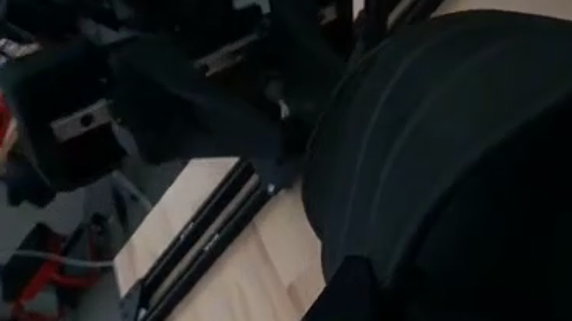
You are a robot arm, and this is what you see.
Prompt: Length of the straight line joining point (212, 145) and point (41, 292)?
(a) 807 millimeters
(b) 1536 millimeters
(c) 2922 millimeters
Response: c

Prompt: Depth estimate for point (141, 209), please.
(a) 5682 millimeters
(b) 2638 millimeters
Response: b

Prompt: Find how much deeper point (41, 292) is than point (197, 209) in this image.
(a) 2019 millimeters
(b) 4029 millimeters
Response: a

Prompt: Of point (212, 145) and point (192, 17), which one is farther from the camera?
(a) point (192, 17)
(b) point (212, 145)
Response: a

Prompt: What's the depth of point (83, 234) in this frame?
(a) 1858 millimeters
(b) 2855 millimeters
Response: b

